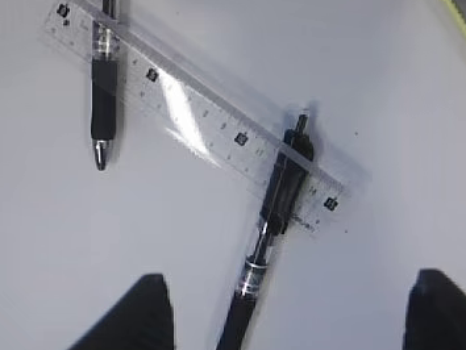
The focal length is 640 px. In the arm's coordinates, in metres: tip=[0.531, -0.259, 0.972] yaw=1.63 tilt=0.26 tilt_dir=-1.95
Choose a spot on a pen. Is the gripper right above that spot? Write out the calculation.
Pen: pixel (286, 176)
Going straight down, the gripper lands at: (372, 92)
Gap right in the image ≈ -0.035 m
Gap up in the image ≈ -0.038 m
Image right, in the arm's axes = (cos(yaw), sin(yaw)) = (cos(1.63), sin(1.63)) = (-0.059, 0.998)
Image up, in the arm's axes = (-sin(yaw), cos(yaw)) = (-0.998, -0.059)
Move = gap right × image right + gap up × image up = -0.035 × (-0.059, 0.998) + (-0.038) × (-0.998, -0.059) = (0.040, -0.033) m
New position = tip + move = (0.531, -0.259) + (0.040, -0.033) = (0.571, -0.292) m
Distance to move = √(0.040² + (-0.033)²) = 0.052 m
Lined up (within 0.02 m)? 0.052 ≥ 0.02, so no
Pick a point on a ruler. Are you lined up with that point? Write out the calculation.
Ruler: pixel (161, 84)
Going straight down, the gripper lands at: (372, 92)
Gap right in the image ≈ -0.094 m
Gap up in the image ≈ 0.001 m
Image right, in the arm's axes = (cos(yaw), sin(yaw)) = (cos(1.63), sin(1.63)) = (-0.059, 0.998)
Image up, in the arm's axes = (-sin(yaw), cos(yaw)) = (-0.998, -0.059)
Move = gap right × image right + gap up × image up = -0.094 × (-0.059, 0.998) + 0.001 × (-0.998, -0.059) = (0.005, -0.094) m
New position = tip + move = (0.531, -0.259) + (0.005, -0.094) = (0.536, -0.353) m
Distance to move = √(0.005² + (-0.094)²) = 0.094 m
Lined up (within 0.02 m)? 0.094 ≥ 0.02, so no
